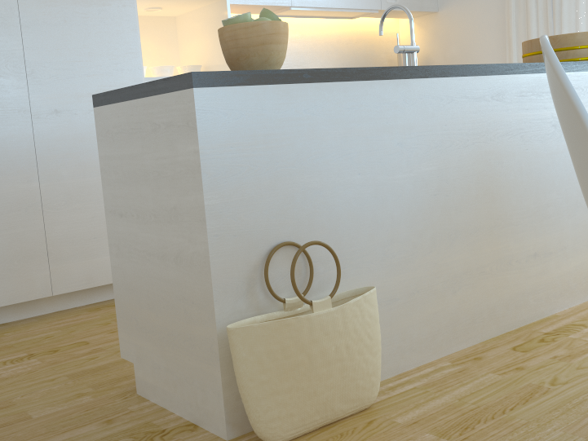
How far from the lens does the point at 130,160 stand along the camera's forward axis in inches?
82.0

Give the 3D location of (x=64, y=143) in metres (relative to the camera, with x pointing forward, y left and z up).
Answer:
(3.40, 1.10, 0.37)

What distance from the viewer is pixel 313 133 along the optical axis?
2020 mm

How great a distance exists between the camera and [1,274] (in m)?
3.24

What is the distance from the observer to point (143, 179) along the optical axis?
2032 mm

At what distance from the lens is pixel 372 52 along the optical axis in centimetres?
550

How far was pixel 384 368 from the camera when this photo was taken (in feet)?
7.36

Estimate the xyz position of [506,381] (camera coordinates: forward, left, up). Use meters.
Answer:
(2.16, -0.62, -0.47)

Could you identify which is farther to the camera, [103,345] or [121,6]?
[121,6]

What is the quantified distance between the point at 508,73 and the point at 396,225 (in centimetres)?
76

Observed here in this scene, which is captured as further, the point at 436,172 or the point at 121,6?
the point at 121,6

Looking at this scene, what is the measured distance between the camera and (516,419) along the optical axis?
190 cm

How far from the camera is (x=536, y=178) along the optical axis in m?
2.71

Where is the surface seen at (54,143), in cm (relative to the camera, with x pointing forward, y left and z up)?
(336, 114, 37)

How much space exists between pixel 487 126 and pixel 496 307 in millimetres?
635

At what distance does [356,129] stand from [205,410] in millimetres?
905

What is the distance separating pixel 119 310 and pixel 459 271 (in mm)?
1128

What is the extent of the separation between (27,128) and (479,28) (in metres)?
3.27

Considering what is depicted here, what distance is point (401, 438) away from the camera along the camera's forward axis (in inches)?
72.0

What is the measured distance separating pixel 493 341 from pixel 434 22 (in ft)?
11.3

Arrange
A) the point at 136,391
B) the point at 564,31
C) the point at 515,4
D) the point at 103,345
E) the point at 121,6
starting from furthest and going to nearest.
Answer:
the point at 515,4 → the point at 564,31 → the point at 121,6 → the point at 103,345 → the point at 136,391

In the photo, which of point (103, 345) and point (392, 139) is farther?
point (103, 345)

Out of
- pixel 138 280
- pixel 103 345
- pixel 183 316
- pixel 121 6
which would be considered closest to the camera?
pixel 183 316
